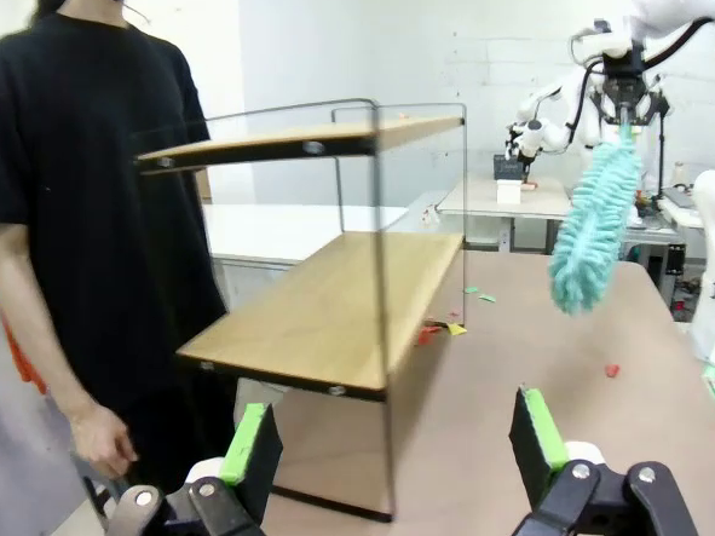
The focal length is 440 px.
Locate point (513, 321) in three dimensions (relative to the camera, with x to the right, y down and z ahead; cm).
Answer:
(26.6, 9.0, 71.1)

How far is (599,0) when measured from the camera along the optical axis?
259.1cm

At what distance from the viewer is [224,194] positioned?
80.76 inches

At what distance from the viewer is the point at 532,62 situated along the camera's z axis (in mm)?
2985

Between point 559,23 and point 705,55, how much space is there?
4.315 feet

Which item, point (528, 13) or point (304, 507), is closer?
point (304, 507)

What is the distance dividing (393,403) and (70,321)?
0.477 meters

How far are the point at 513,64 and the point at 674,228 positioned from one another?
1.989m

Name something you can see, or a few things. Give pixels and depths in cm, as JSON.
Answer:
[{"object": "person", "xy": [88, 219], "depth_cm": 53.3}]

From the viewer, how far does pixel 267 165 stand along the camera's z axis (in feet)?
6.713

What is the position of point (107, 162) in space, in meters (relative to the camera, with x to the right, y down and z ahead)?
(-0.358, -0.151, 0.542)

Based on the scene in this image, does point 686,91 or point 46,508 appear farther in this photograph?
point 686,91

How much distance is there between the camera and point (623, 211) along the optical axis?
17.75 inches

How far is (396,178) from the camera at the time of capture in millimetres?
3677

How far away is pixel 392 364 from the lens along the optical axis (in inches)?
13.22

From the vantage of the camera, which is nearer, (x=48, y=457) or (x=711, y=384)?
(x=711, y=384)

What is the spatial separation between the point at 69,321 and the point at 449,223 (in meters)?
1.953

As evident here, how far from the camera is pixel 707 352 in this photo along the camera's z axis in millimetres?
697
